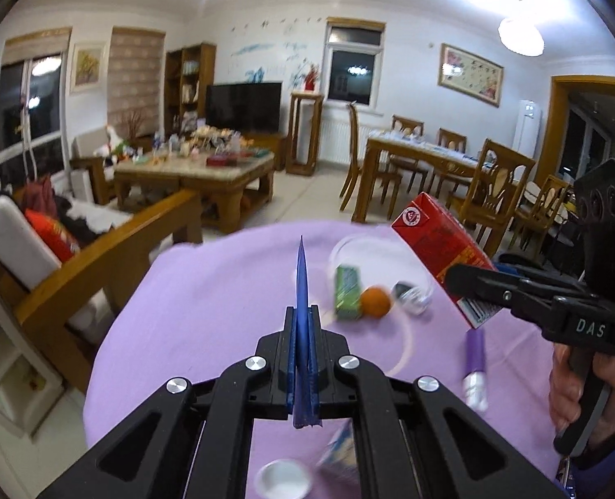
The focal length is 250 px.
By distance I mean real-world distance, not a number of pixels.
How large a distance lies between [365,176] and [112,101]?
12.279ft

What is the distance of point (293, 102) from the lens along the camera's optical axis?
298.2cm

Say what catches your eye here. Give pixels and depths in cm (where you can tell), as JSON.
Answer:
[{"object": "green pack", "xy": [347, 292], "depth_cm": 29.0}, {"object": "purple tube", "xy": [475, 364]}, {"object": "white cap", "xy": [284, 481]}, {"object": "purple table", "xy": [193, 306]}, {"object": "flat blue strip", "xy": [302, 282]}]

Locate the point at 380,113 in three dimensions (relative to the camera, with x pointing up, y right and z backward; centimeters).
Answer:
(196.6, 105.5, -318.4)

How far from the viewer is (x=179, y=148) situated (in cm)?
222.8

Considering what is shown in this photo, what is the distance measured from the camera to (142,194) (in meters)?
2.120

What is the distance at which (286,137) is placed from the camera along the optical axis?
3.305m

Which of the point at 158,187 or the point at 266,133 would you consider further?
the point at 266,133

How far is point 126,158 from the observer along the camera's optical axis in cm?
236.2

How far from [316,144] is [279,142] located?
1.702 ft

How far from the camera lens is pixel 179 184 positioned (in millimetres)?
1807

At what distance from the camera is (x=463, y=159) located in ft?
5.880

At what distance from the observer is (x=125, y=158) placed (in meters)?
2.367

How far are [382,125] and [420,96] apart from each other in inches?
29.42

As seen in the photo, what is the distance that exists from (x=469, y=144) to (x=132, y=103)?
17.063 feet

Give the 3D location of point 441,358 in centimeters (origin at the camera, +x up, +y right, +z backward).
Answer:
(-11.9, 14.9, -23.3)

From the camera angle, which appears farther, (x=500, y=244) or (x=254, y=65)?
(x=254, y=65)

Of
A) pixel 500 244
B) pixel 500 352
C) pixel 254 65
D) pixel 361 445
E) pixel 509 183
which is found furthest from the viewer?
pixel 254 65
